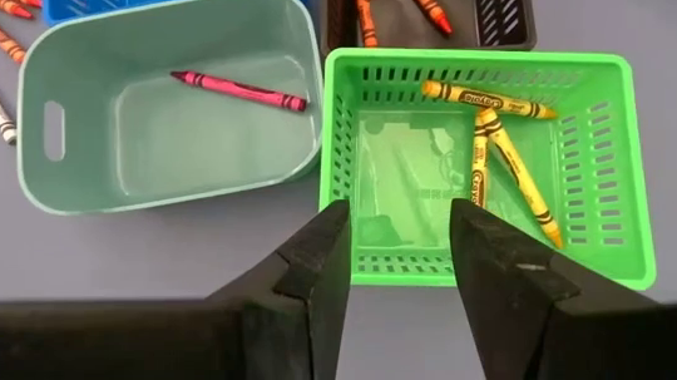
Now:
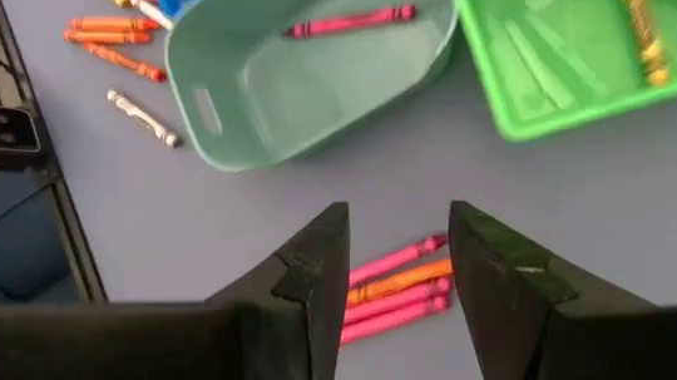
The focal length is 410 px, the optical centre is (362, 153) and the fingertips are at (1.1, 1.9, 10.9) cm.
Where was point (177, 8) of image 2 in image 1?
[62, 17]
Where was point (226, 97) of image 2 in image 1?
[84, 122]
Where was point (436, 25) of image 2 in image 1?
[315, 131]
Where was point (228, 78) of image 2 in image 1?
[97, 101]
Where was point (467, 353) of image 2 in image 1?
out of view
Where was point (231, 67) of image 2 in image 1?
[105, 89]
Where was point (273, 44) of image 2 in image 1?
[160, 80]
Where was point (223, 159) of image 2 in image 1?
[45, 197]
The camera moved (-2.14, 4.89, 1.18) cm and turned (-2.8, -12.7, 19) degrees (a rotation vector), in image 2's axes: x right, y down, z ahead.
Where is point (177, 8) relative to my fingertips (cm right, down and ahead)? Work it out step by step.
Match in image 1: (62, 17)
Lens distortion: small
Corrected for the turn = (62, 17) rotated by (2.8, 12.7, -19) degrees = (154, 93)
Shift in y = 93 - 8 = 85 px
Pixels from centre = 93 - 153 = -60 px
Depth = (focal length * move down - pixels from centre * move ahead) / shift = (410 * 4.89 - (-60) * 1.18) / 85 = (2004.9 - (-70.8)) / 85 = 2075.7 / 85 = 24.4 cm
Right of the camera = (x - centre x) * depth / focal length = (177 - 362) * 24.4 / 410 = -11.0 cm
Down from the camera = (y - centre y) * depth / focal length = (8 - 153) * 24.4 / 410 = -8.6 cm
Offset = (right, down, depth) - fingertips = (-11.0, -8.6, 24.4) - (1.1, 1.9, 10.9) = (-12.1, -10.5, 13.5) cm
Between the fingers? no
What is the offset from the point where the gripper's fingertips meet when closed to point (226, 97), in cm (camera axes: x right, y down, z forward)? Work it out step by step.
Match in image 1: (84, 122)
Lens distortion: small
Corrected for the turn = (84, 122) rotated by (2.8, 12.7, -19) degrees = (201, 175)
Shift in y = 175 - 97 = 78 px
Pixels from centre = 175 - 153 = 22 px
Depth = (focal length * move down - pixels from centre * move ahead) / shift = (410 * 4.89 - 22 * 1.18) / 78 = (2004.9 - 25.96) / 78 = 1978.94 / 78 = 25.4 cm
Right of the camera = (x - centre x) * depth / focal length = (226 - 362) * 25.4 / 410 = -8.4 cm
Down from the camera = (y - centre y) * depth / focal length = (97 - 153) * 25.4 / 410 = -3.5 cm
Offset = (right, down, depth) - fingertips = (-8.4, -3.5, 25.4) - (1.1, 1.9, 10.9) = (-9.5, -5.4, 14.5) cm
Between the fingers? no
